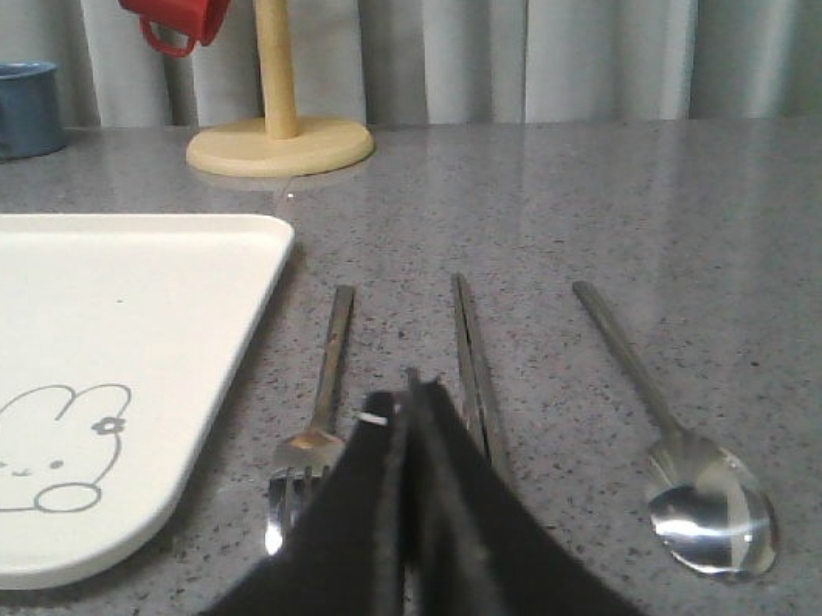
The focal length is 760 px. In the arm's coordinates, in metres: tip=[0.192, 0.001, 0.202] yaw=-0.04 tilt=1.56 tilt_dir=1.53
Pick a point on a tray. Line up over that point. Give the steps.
Tray: pixel (137, 351)
Going straight down, the gripper lands: below the image
Error right in the image ≈ -0.123 m
Error up in the image ≈ 0.192 m
Image right, in the arm's axes = (cos(yaw), sin(yaw)) = (cos(-0.04), sin(-0.04)) = (0.999, -0.040)
Image up, in the arm's axes = (-sin(yaw), cos(yaw)) = (0.040, 0.999)
Move = error right * image right + error up * image up = -0.123 * (0.999, -0.040) + 0.192 * (0.040, 0.999) = (-0.115, 0.197) m
Target = tip + move = (0.192, 0.001) + (-0.115, 0.197) = (0.077, 0.198) m
Distance to move = sqrt((-0.115)^2 + 0.197^2) = 0.228 m
Lined up before moving (within 0.02 m)? 0.228 >= 0.02, so no
